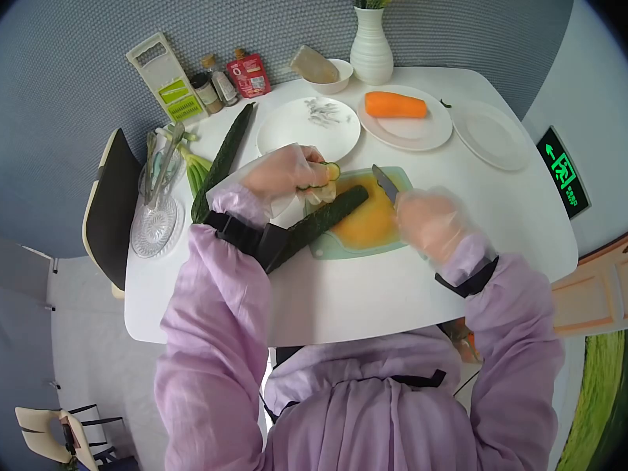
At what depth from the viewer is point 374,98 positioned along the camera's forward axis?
0.404 m

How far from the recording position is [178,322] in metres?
0.213

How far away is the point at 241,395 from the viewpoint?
8.42 inches

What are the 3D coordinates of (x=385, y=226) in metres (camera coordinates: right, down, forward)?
(0.110, -0.014, 0.363)

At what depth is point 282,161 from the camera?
11.23 inches

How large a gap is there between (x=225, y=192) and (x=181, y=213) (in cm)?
25.7

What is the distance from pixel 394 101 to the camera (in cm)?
39.9

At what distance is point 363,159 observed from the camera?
41.7cm

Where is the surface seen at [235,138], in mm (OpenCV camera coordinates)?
(-162, -204, 461)

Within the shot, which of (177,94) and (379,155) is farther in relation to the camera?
(177,94)

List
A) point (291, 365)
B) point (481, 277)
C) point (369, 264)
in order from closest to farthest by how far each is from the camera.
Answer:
point (481, 277) < point (369, 264) < point (291, 365)

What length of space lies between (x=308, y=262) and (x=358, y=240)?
0.082m

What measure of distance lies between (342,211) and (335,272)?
91mm

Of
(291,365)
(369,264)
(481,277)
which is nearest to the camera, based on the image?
(481,277)

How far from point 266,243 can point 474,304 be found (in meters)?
0.266

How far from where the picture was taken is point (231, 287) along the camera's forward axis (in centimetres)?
23.2

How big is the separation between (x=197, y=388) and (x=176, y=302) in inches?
3.68

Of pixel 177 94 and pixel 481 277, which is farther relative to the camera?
pixel 177 94

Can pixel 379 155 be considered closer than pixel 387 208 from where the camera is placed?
No

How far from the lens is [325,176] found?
0.304 m

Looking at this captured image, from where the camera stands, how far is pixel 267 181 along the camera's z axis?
10.65 inches

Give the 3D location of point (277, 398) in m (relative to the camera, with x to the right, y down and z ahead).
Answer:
(-0.071, 0.336, 0.414)

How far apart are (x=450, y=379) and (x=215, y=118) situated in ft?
2.689
